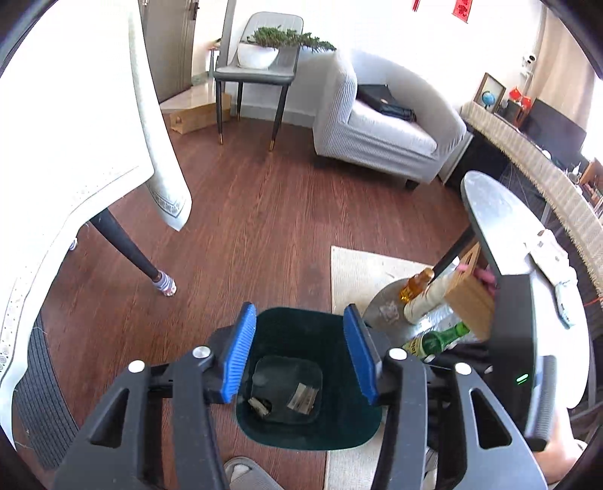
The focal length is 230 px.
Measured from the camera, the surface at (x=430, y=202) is 1.224 m away.
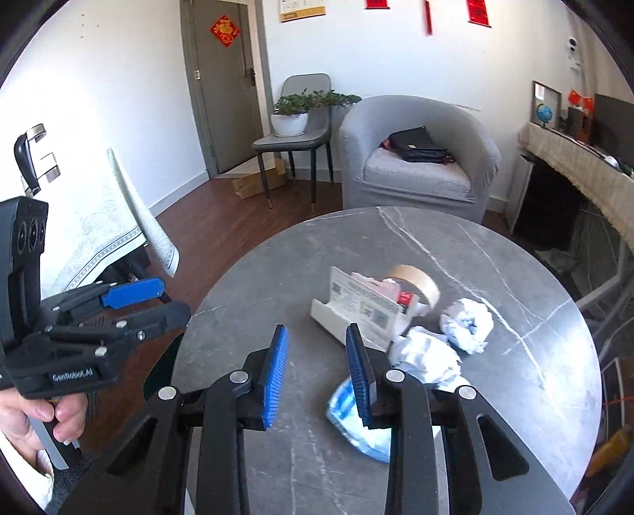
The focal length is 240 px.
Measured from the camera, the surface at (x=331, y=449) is 0.136 m away.
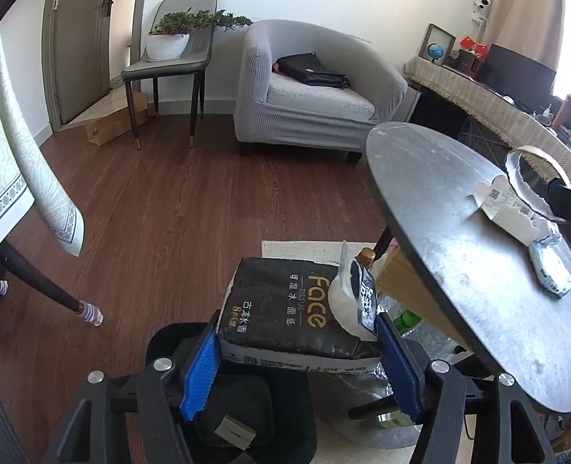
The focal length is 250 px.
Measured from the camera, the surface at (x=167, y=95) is 1.313 m away.
